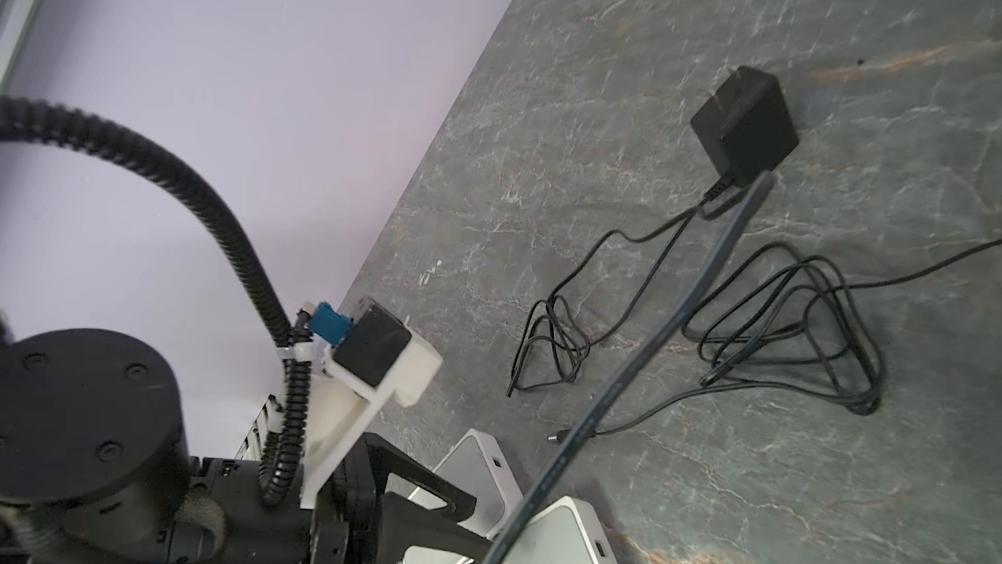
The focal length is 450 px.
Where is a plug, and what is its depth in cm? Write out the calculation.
Position in the image: (745, 131)
Endpoints: (723, 83), (771, 170)
Span in pixels = √((771 - 723)² + (170 - 83)²) = 99 px
Physical span ≈ 5.4 cm
Depth = focal length × physical span / span in pixels = 450 × 5.4 / 99 = 24.5 cm
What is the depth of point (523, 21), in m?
0.514
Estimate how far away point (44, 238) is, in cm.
48.7
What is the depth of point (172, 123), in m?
0.495
